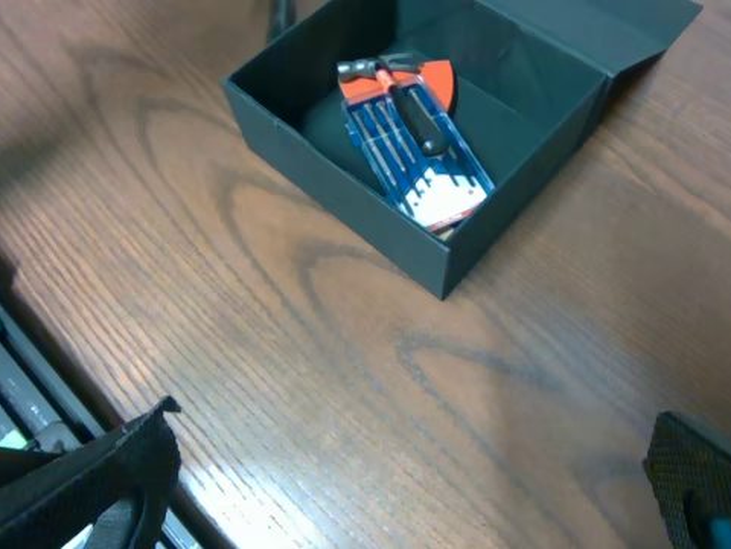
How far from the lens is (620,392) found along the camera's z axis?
309mm

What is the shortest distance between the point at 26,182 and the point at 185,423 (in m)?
0.243

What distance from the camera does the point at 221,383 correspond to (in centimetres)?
33.1

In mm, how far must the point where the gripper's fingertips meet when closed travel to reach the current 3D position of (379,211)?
219

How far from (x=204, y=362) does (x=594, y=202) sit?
1.014 feet

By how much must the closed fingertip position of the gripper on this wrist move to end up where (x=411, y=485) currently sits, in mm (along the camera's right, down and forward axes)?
(20, 93, 202)

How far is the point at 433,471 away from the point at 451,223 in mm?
164

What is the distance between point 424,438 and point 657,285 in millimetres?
200

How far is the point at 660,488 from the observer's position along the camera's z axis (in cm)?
8.6

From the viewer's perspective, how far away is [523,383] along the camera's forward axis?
31.7 centimetres

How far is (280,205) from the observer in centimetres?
38.6

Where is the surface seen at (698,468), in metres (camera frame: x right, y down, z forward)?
(0.053, 0.031, 0.074)

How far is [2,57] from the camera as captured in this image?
472 millimetres

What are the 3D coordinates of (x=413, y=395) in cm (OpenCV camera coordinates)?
(3.1, 7.8, 31.9)

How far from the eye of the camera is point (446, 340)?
0.333 metres

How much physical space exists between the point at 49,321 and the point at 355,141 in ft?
0.817

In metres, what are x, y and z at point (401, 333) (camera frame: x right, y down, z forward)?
(0.025, 0.040, 0.337)

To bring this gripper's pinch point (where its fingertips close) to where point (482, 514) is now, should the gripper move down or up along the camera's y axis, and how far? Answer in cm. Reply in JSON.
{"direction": "down", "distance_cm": 10.7}

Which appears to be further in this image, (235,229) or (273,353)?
(235,229)

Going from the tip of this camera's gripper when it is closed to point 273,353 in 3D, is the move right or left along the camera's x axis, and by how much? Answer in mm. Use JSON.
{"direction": "left", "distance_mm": 69}

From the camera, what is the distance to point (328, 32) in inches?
15.11

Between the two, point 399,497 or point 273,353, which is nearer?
point 399,497

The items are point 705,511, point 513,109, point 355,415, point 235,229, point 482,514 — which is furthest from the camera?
point 513,109

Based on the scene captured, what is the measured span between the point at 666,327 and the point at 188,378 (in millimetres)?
326

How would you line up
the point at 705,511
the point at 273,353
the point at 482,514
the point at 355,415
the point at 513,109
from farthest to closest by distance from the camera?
1. the point at 513,109
2. the point at 273,353
3. the point at 355,415
4. the point at 482,514
5. the point at 705,511

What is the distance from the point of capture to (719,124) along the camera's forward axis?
0.397 m

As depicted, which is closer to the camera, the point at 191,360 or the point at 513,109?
the point at 191,360
